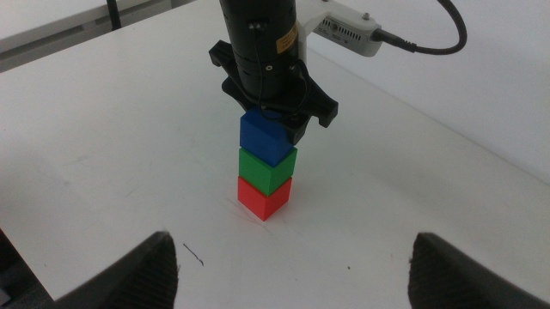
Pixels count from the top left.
<question>find the forward offset of the green cube from the fingertips along the approach axis</question>
<answer>about 31.4 centimeters</answer>
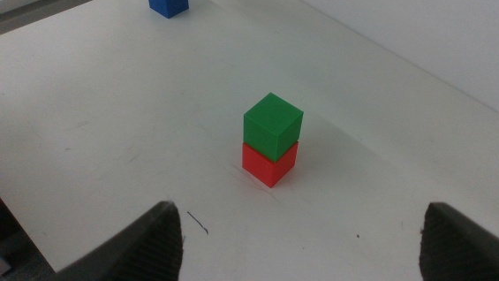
<question>find the forward offset of the green cube at x=274, y=117 from the fingertips along the approach axis</question>
<answer>about 32.5 centimeters</answer>
